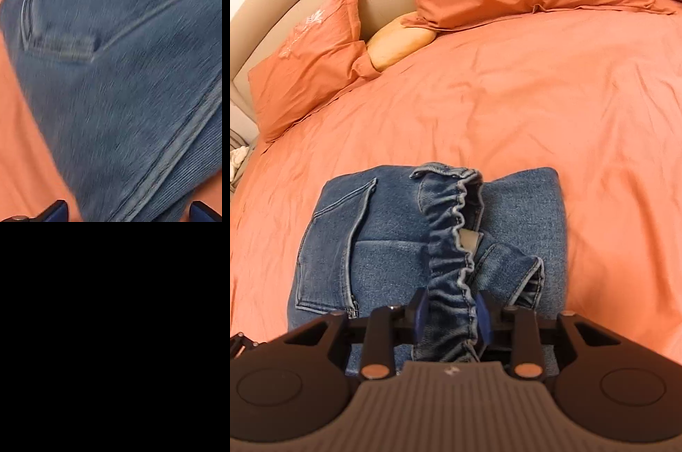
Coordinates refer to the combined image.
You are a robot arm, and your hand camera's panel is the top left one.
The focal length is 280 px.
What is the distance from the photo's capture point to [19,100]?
24.3 cm

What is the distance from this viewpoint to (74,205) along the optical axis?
0.180 metres

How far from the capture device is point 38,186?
0.642ft

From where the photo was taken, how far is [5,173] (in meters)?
0.210
